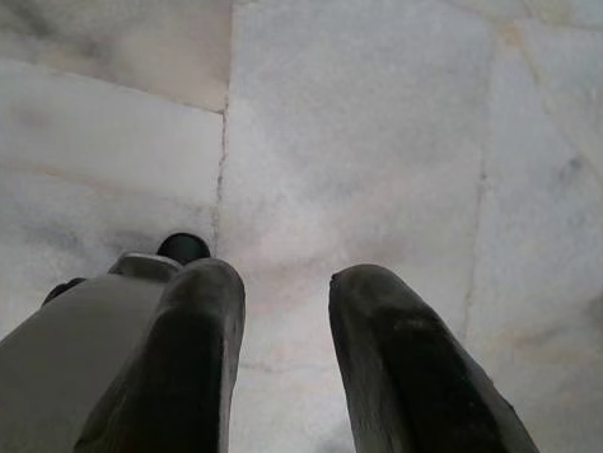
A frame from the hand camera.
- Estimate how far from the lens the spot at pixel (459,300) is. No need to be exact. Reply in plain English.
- The camera is 26 in from the spot at pixel (459,300).
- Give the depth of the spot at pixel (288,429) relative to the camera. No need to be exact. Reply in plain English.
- Estimated at 26 in.
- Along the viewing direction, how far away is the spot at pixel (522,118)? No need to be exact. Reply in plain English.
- It's about 27 in away.
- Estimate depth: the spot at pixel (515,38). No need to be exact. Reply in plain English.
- That's 26 in.
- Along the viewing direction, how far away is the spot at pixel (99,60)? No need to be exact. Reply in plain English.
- Depth: 24 in.
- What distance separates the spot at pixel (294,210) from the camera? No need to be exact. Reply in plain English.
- Depth: 25 in.
